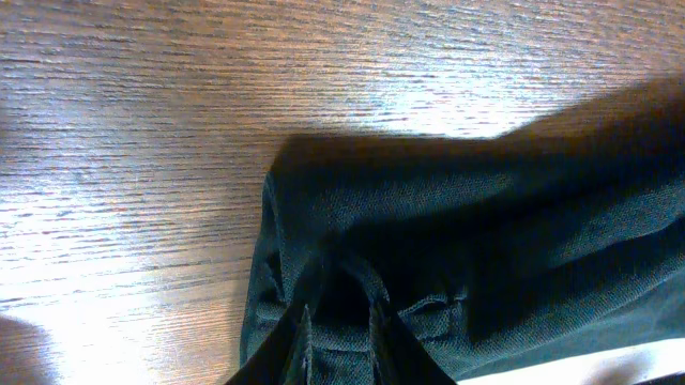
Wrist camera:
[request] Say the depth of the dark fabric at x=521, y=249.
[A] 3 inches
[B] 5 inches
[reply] [B]
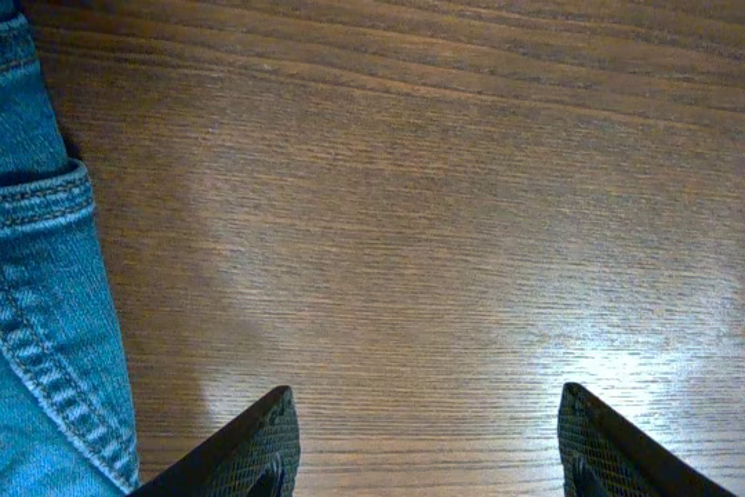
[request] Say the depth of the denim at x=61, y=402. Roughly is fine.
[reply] 6 inches.
